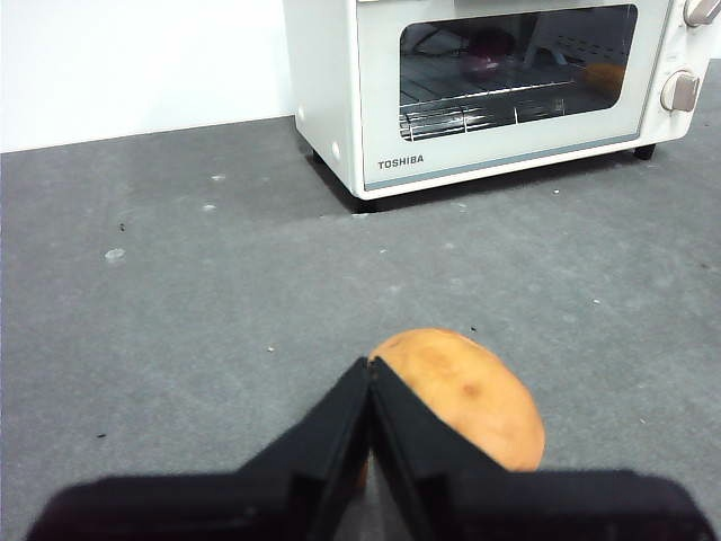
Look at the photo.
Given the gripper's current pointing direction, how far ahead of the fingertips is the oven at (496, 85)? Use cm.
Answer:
35.7 centimeters forward.
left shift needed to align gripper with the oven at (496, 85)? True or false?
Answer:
false
